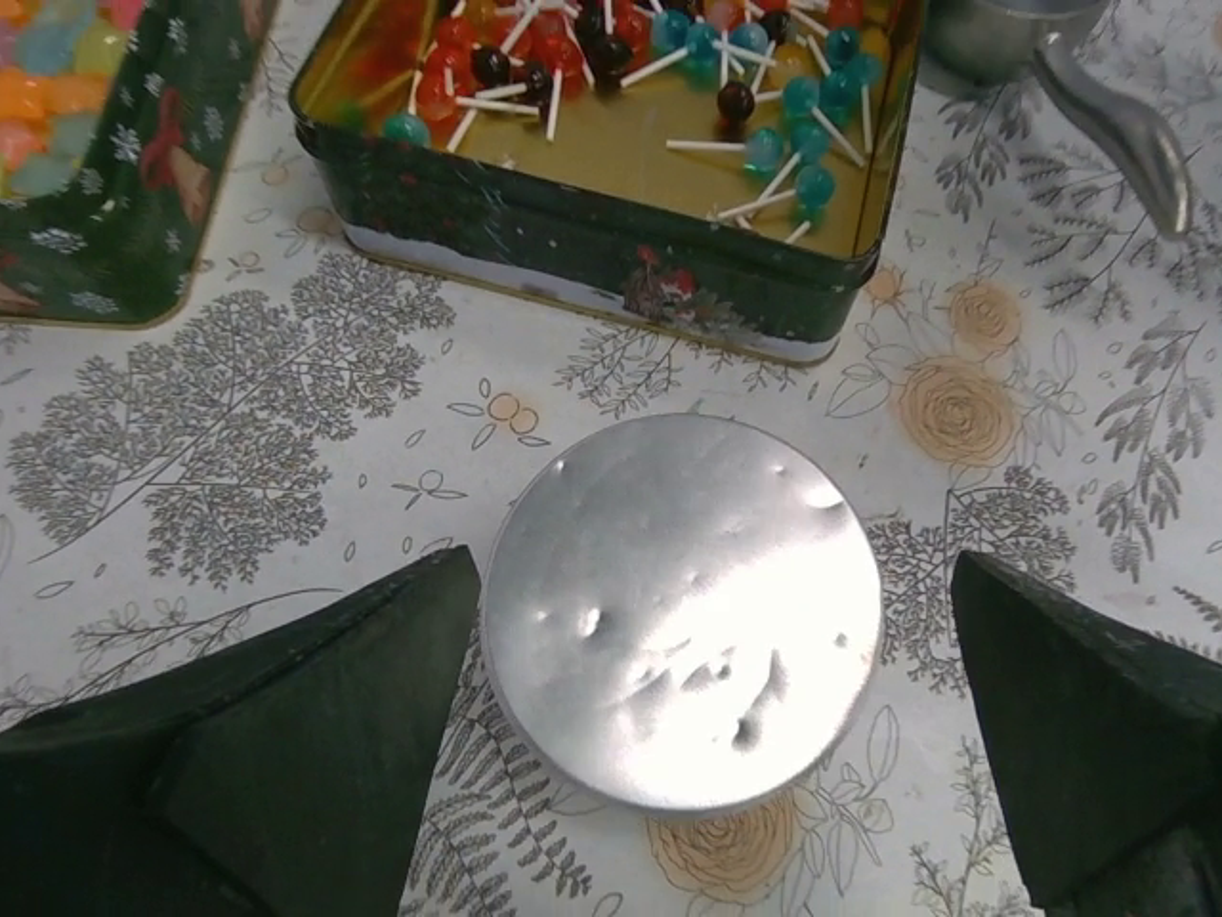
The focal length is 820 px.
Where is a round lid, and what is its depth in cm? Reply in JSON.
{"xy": [682, 587], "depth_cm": 16.7}
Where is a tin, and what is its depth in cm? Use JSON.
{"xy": [569, 247], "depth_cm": 24.3}
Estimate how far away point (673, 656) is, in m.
0.162
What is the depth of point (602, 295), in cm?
26.0
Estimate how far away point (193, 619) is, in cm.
21.8
